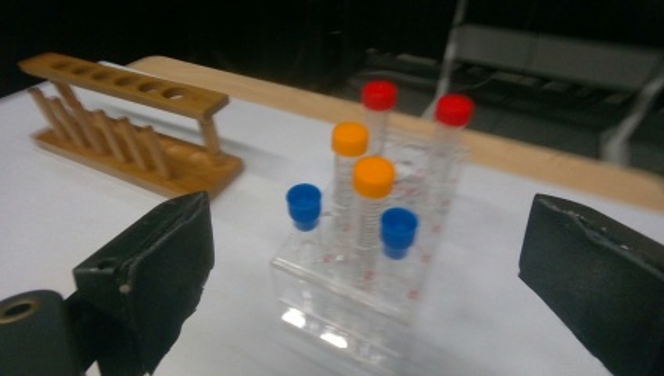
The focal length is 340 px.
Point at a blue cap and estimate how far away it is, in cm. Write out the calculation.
Position in the image: (400, 218)
Opposite edges: (399, 207), (399, 259)
Span in pixels = 259 - 207 = 52 px
Actual span: about 2.3 cm
Depth = focal length * actual span / span in pixels = 340 * 2.3 / 52 = 15.0 cm
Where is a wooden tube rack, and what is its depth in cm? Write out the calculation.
Position in the image: (176, 168)
Opposite edges: (116, 176), (141, 74)
Span in pixels = sqrt((141 - 116)^2 + (176 - 74)^2) = 105 px
Actual span: about 10.2 cm
Depth = focal length * actual span / span in pixels = 340 * 10.2 / 105 = 33.0 cm
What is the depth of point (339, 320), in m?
0.194
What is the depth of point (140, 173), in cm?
32.8
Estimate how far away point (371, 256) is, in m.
0.190
